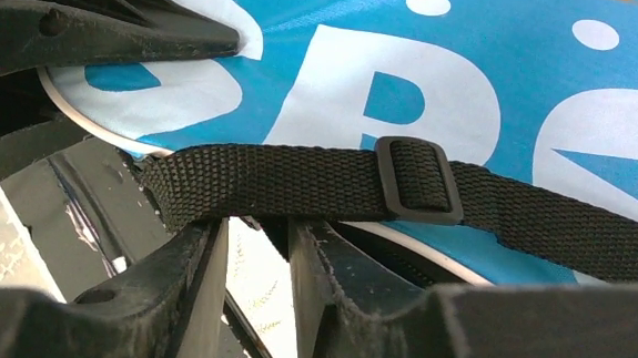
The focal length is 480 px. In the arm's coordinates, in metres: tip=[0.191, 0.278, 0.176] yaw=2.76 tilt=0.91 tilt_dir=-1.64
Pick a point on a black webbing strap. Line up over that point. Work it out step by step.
Black webbing strap: pixel (397, 182)
Where the gripper would land: (358, 167)
Gap right in the picture ≈ 0.043 m
Gap up in the picture ≈ 0.010 m, ignoring height (the point only appears below the landing spot because of the viewpoint)
Picture right, in the arm's axes = (cos(yaw), sin(yaw)) = (cos(2.76), sin(2.76)) = (-0.928, 0.372)
Picture up, in the arm's axes = (-sin(yaw), cos(yaw)) = (-0.372, -0.928)
Move = gap right * picture right + gap up * picture up = 0.043 * (-0.928, 0.372) + 0.010 * (-0.372, -0.928) = (-0.044, 0.007) m
New position = tip + move = (0.191, 0.278) + (-0.044, 0.007) = (0.147, 0.285) m
Distance to move = sqrt((-0.044)^2 + 0.007^2) = 0.045 m
Lined up before moving (within 0.02 m)? 0.045 >= 0.02, so no
